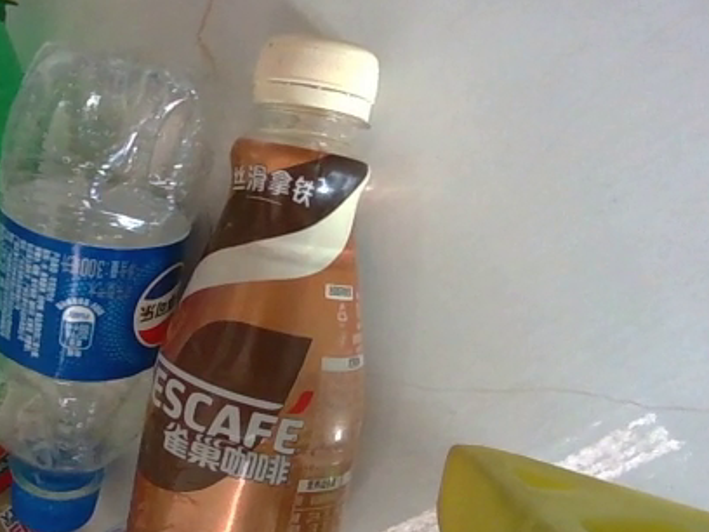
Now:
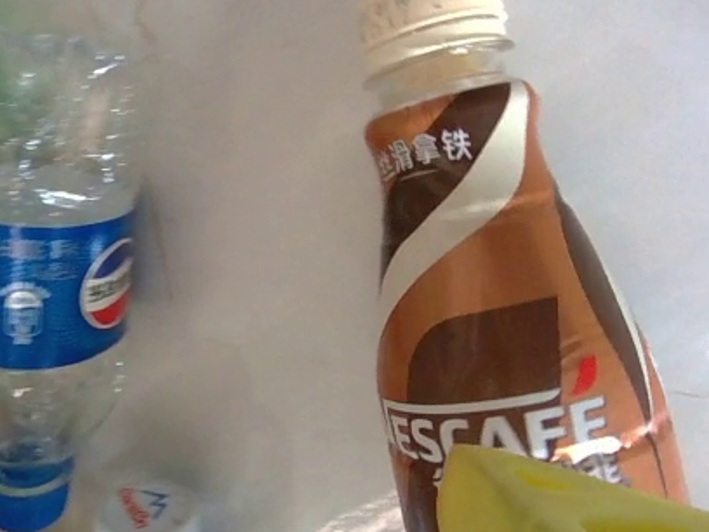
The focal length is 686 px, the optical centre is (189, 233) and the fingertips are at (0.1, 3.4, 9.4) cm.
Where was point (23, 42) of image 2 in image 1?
[100, 69]
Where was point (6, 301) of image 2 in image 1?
[62, 315]
